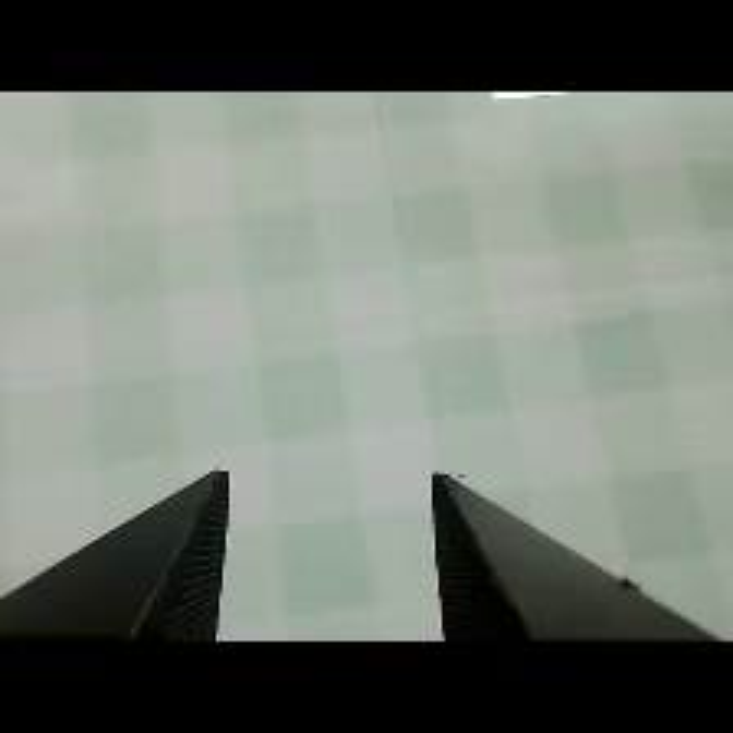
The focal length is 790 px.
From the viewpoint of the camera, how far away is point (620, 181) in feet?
1.290

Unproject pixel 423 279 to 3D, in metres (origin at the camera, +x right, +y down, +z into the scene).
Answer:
(0.039, -0.048, 0.377)

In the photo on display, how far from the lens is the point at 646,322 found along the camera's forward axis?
376 millimetres

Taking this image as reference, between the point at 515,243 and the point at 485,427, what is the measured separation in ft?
0.304

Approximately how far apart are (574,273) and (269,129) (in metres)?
0.166

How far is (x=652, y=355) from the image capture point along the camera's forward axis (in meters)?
0.372

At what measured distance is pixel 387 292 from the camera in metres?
0.375

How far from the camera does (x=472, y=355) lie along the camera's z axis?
1.211 feet

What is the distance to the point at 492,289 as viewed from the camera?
0.377 meters

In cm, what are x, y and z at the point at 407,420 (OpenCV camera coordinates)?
(3.0, 1.9, 36.1)

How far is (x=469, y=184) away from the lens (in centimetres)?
39.0

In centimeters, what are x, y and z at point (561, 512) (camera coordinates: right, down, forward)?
(9.9, 6.0, 35.3)

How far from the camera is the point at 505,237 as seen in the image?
0.384 metres

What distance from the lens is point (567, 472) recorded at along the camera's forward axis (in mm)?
357

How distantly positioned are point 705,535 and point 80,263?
0.314m

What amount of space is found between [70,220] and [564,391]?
249 mm

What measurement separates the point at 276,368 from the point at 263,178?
0.097 metres

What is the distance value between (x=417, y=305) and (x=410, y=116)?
0.333 ft
